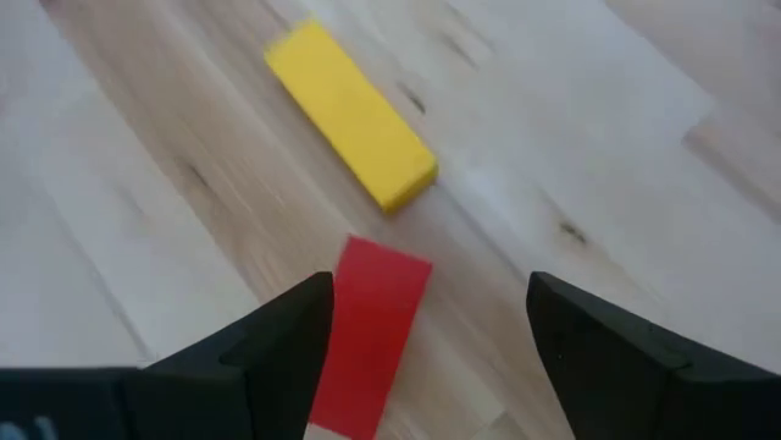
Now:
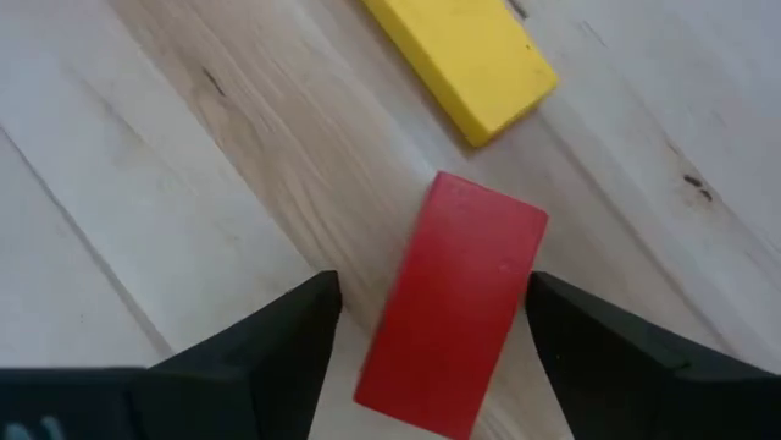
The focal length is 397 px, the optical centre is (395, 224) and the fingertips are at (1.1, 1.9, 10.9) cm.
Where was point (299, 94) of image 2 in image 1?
[257, 181]
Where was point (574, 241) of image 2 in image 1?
[474, 281]
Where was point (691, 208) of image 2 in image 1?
[568, 250]
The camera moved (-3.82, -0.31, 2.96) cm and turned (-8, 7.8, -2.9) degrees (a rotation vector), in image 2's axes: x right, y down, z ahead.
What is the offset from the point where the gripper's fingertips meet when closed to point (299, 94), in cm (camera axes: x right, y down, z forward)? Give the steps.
In image 1: (257, 181)
Lens distortion: small
Corrected for the turn = (257, 181) rotated by (8, -7.8, 2.9) degrees = (192, 110)
Parallax in x = 192 − 299 = -107 px
Pixels from centre = 192 − 395 = -203 px
Depth = (focal length × move right − pixels from centre × move ahead) / parallax = (397 × (-3.82) − (-203) × 2.96) / (-107) = (-1516.54 − (-600.88)) / (-107) = -915.66 / (-107) = 8.6 cm
Right of the camera = (x − centre x) × depth / focal length = (299 − 395) × 8.6 / 397 = -2.1 cm
Down from the camera = (y − centre y) × depth / focal length = (94 − 224) × 8.6 / 397 = -2.8 cm
From the fingertips = (right, down, depth) − fingertips = (-2.1, -2.8, 8.6) − (1.1, 1.9, 10.9) = (-3.2, -4.7, -2.3) cm
Between the fingers? no
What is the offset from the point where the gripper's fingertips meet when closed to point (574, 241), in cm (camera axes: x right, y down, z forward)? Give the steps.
In image 1: (474, 281)
Lens distortion: small
Corrected for the turn = (474, 281) rotated by (8, -7.8, 2.9) degrees = (417, 227)
Parallax in x = 417 − 574 = -157 px
Pixels from centre = 417 − 395 = 22 px
Depth = (focal length × move right − pixels from centre × move ahead) / parallax = (397 × (-3.82) − 22 × 2.96) / (-157) = (-1516.54 − 65.12) / (-157) = -1581.66 / (-157) = 10.1 cm
Right of the camera = (x − centre x) × depth / focal length = (574 − 395) × 10.1 / 397 = 4.6 cm
Down from the camera = (y − centre y) × depth / focal length = (241 − 224) × 10.1 / 397 = 0.4 cm
From the fingertips = (right, down, depth) − fingertips = (4.6, 0.4, 10.1) − (1.1, 1.9, 10.9) = (3.5, -1.5, -0.8) cm
Between the fingers? maybe
